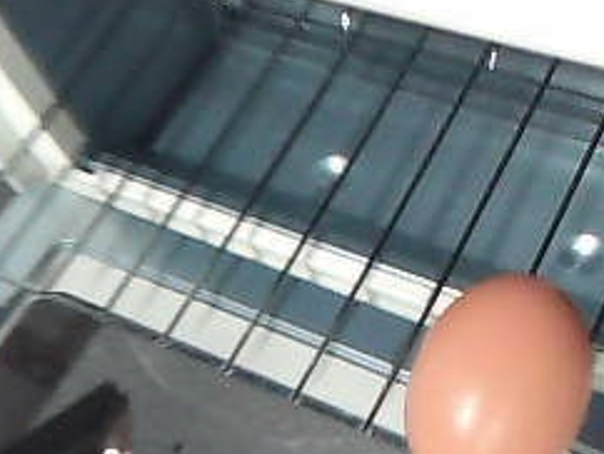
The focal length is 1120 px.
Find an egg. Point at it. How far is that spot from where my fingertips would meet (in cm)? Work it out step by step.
Where the fingertips would meet: at (400, 416), depth: about 12.3 cm
Egg: at (497, 387), depth: about 25.5 cm
Ahead = object depth - fingertip depth = 25.5 - 12.3 = 13.2 cm
Right of the fingertips: about 2.3 cm
Down from the fingertips: about 2.5 cm
Total distance = sqrt(ahead^2 + right^2 + down^2) = sqrt(13.2^2 + 2.3^2 + 2.5^2) = 13.6 cm
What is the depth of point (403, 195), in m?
0.424
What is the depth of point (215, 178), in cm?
44.3
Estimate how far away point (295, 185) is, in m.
0.435
